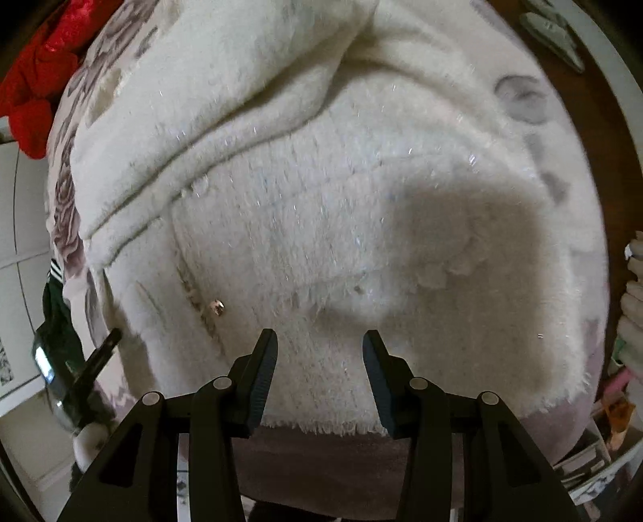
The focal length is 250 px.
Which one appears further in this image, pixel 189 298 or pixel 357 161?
pixel 189 298

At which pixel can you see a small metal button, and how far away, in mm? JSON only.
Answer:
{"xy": [217, 308], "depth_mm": 175}

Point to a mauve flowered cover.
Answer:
(64, 200)

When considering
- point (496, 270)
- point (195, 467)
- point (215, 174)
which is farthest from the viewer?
point (215, 174)

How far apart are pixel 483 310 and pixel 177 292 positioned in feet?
0.73

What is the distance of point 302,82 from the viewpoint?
0.378ft

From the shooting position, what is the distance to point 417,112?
10.2cm

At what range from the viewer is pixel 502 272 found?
0.11m

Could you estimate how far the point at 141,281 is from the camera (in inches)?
8.23

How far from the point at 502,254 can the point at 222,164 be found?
178mm

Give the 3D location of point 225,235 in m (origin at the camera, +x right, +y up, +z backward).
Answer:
(-0.060, 0.028, -0.157)

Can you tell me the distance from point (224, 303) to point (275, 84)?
0.510 ft

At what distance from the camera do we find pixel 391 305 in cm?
13.1

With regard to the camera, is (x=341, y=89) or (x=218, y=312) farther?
(x=218, y=312)

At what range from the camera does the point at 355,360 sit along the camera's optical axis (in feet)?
0.48

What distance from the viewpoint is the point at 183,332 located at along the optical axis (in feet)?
0.65

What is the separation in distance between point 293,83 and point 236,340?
0.593 feet

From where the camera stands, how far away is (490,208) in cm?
10.1

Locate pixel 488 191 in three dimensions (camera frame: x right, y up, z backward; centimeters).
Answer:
(8.8, 4.4, -10.0)

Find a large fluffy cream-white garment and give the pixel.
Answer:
(321, 209)

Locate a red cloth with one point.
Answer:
(36,88)
